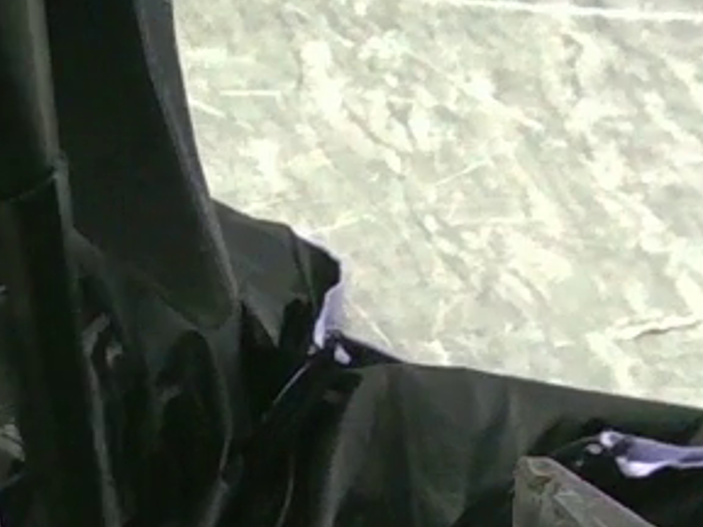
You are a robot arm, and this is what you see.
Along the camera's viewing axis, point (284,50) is 557 mm out.
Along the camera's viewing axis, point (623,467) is 354 mm out.
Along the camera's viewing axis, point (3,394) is 195 mm out.
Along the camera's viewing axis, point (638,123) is 540 mm out.
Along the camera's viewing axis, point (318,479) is 324 mm out.
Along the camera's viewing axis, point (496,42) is 566 mm out.
